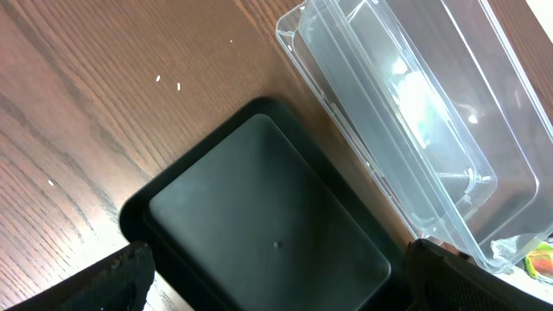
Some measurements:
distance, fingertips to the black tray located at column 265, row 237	21.4 cm
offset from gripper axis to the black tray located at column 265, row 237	left by 1.3 cm, down by 13.9 cm
